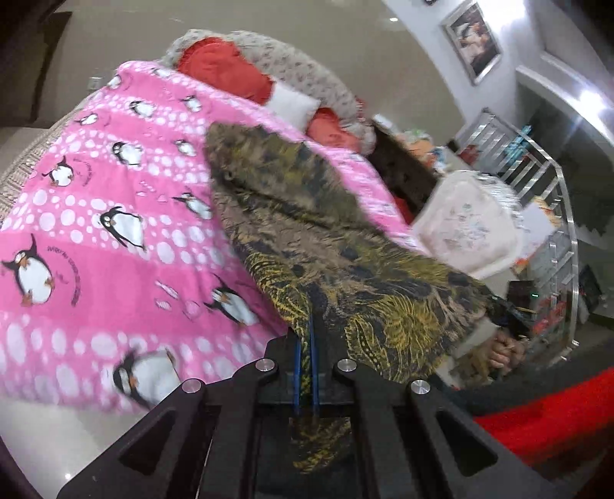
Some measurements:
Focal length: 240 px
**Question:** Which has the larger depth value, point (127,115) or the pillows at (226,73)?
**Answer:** pillows at (226,73)

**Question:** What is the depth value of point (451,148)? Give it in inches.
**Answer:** 82.5

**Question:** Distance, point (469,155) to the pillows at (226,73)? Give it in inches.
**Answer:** 100.4

